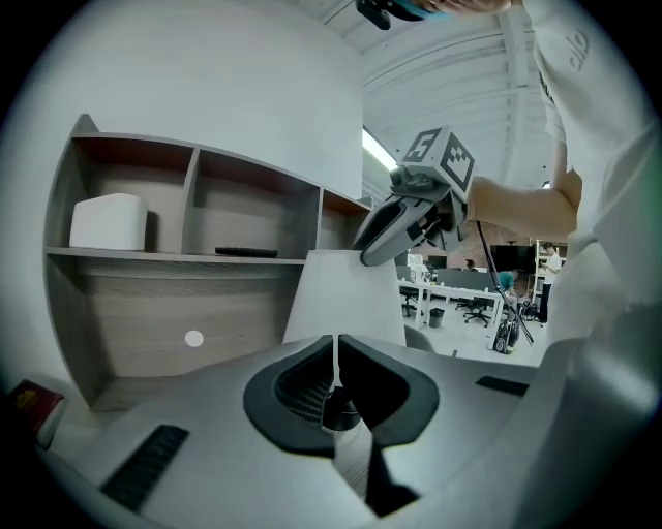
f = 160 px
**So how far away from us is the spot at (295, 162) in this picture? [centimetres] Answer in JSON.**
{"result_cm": 52.2}

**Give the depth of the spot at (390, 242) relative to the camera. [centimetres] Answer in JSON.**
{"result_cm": 16.6}

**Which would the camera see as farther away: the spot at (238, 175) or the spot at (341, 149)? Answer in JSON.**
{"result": "spot at (341, 149)"}

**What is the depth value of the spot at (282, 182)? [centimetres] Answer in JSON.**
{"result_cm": 40.0}

